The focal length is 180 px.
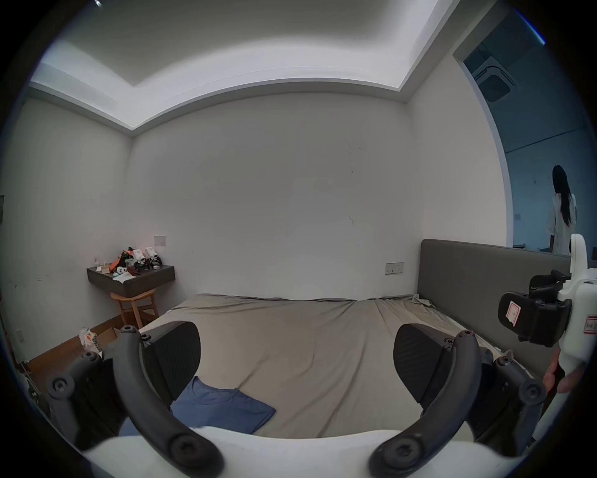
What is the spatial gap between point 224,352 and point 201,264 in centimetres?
94.1

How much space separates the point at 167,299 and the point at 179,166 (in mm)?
1356

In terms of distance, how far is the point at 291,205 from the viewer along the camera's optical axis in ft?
4.399

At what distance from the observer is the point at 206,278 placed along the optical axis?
4.635 feet

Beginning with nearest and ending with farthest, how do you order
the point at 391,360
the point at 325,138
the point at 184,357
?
1. the point at 184,357
2. the point at 391,360
3. the point at 325,138

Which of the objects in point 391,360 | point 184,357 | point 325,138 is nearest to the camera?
point 184,357

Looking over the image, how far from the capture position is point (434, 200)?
113.7 cm

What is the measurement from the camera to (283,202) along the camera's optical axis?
4.403ft

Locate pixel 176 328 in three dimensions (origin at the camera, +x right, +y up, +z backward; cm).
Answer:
(-6.4, -4.7, -7.0)

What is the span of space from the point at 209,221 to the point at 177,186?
0.516 m

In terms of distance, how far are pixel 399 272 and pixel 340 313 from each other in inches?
25.27

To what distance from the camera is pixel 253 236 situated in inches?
53.90

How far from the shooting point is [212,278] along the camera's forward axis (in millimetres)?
1410

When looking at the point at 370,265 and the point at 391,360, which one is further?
the point at 370,265

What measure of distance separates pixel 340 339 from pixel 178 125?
7.675 ft

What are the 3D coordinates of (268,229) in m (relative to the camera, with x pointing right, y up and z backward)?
(-0.233, 0.079, -1.361)

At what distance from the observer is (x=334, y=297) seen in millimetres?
1377

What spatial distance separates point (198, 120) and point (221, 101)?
299 millimetres

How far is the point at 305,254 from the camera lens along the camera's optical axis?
1362 millimetres

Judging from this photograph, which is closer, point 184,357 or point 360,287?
point 184,357

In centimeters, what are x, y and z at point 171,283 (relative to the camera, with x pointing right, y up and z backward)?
(-126.3, -44.1, -143.4)

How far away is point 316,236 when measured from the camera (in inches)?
53.09
